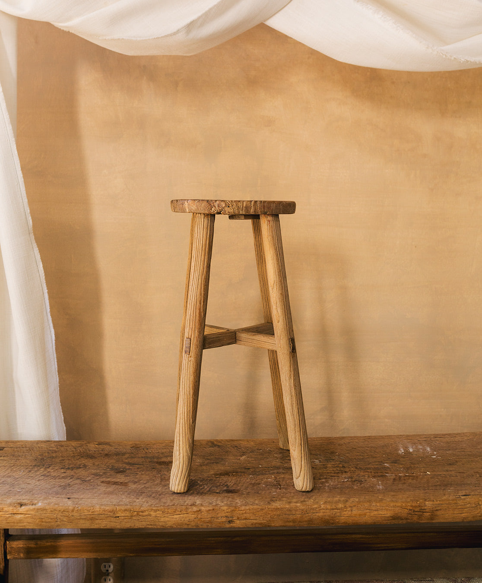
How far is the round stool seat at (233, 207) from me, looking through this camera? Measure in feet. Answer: Estimated at 5.3 feet.
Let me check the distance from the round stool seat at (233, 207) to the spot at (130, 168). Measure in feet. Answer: It's about 2.1 feet.
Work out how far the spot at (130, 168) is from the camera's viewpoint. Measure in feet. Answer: Somewhere near 7.0 feet.
